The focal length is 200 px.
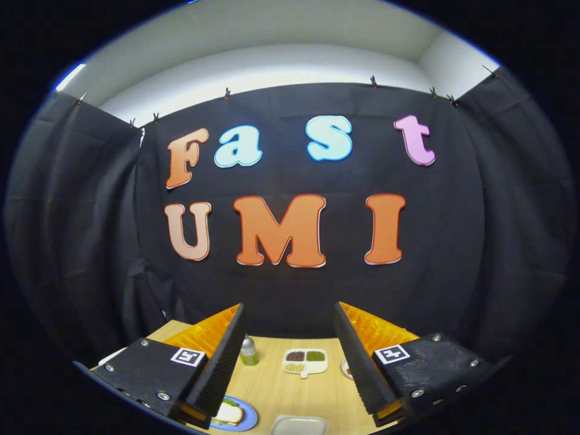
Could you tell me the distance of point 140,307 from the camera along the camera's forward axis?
31.49 inches

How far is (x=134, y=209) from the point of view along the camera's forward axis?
889mm

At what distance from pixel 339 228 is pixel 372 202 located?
0.537 feet

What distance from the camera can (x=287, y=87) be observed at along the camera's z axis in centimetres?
69.0

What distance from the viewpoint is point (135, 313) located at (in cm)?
74.3

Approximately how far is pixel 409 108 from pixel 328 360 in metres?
1.179

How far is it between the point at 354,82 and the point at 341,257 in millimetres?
869

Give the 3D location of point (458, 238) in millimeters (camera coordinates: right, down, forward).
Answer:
(704, 90, 603)

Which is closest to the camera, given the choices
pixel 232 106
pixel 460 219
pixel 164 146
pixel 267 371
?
pixel 267 371

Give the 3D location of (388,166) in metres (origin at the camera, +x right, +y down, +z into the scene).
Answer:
(0.361, -0.218, 0.643)

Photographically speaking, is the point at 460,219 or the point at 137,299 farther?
the point at 137,299

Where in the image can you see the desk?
(291, 396)

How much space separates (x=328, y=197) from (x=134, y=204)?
1058 mm

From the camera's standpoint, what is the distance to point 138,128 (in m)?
0.884

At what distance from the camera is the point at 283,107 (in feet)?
2.285

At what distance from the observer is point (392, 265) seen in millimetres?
671

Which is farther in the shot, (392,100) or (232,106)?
(232,106)

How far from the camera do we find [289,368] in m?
0.471
